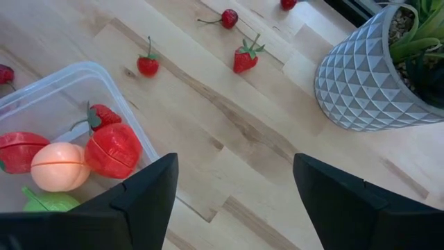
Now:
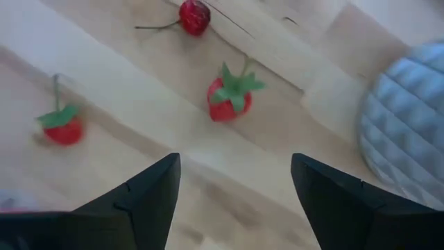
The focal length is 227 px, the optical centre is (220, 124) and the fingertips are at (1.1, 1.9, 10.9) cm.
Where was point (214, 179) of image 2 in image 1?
[232, 108]
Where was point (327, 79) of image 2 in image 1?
[296, 59]
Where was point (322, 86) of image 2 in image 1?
[294, 62]
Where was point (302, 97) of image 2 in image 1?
[283, 67]
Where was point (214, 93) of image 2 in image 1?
[239, 50]
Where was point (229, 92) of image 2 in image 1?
[247, 50]
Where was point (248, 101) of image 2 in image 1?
[256, 59]
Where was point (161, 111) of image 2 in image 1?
[205, 64]
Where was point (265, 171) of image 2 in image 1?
[263, 107]
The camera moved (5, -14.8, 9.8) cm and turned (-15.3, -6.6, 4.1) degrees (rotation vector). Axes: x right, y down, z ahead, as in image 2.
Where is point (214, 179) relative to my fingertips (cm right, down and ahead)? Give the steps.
In image 1: (232, 108)
Lens distortion: small
With the camera's turn undone = (232, 108) rotated by (15.3, 6.6, -4.1) degrees = (257, 42)
Parallax in y = 42 - 179 = -137 px
Pixels from centre = 42 - 124 = -82 px
Depth = (focal length * move down - pixels from centre * move ahead) / parallax = (227 * (-14.8) - (-82) * 9.8) / (-137) = (-3359.6 - (-803.6)) / (-137) = -2556 / (-137) = 18.7 cm
Right of the camera = (x - centre x) * depth / focal length = (214 - 220) * 18.7 / 227 = -0.5 cm
Down from the camera = (y - centre y) * depth / focal length = (179 - 124) * 18.7 / 227 = 4.5 cm
From the fingertips = (right, down, depth) - fingertips = (-0.5, 4.5, 18.7) - (1.1, 1.9, 10.9) = (-1.6, 2.6, 7.8) cm
Between the fingers? no
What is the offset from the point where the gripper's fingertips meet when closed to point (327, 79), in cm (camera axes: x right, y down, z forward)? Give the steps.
In image 1: (296, 59)
Lens distortion: small
With the camera's turn undone = (296, 59) rotated by (15.3, 6.6, -4.1) degrees = (331, -27)
Parallax in y = -27 - 79 = -106 px
Pixels from centre = -27 - 124 = -151 px
Depth = (focal length * move down - pixels from centre * move ahead) / parallax = (227 * (-14.8) - (-151) * 9.8) / (-106) = (-3359.6 - (-1479.8)) / (-106) = -1879.8 / (-106) = 17.7 cm
Right of the camera = (x - centre x) * depth / focal length = (327 - 220) * 17.7 / 227 = 8.3 cm
Down from the camera = (y - centre y) * depth / focal length = (79 - 124) * 17.7 / 227 = -3.5 cm
From the fingertips = (right, down, depth) - fingertips = (8.3, -3.5, 17.7) - (1.1, 1.9, 10.9) = (7.2, -5.4, 6.8) cm
Between the fingers? no
